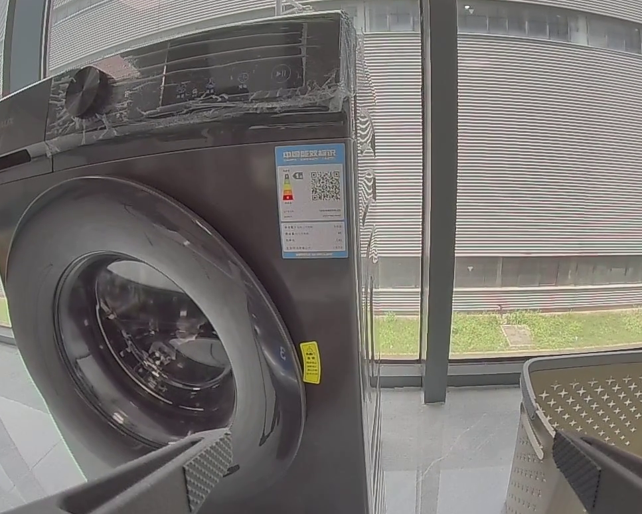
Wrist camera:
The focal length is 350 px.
Estimate how far from the lens the spot at x=192, y=398 is. Measure in cm. Tell me briefly.
Answer:
The depth is 49.2 cm.
Is the camera more than 20 cm away from the label at x=311, y=200?
Answer:
Yes
Check whether the distance from the camera to the small yellow tag at x=311, y=362 is below 20 cm.
Answer:
No
How far does the camera sit from the spot at x=467, y=511 in cm? Tell me briefly.
Answer:
Estimated at 57.0 cm.
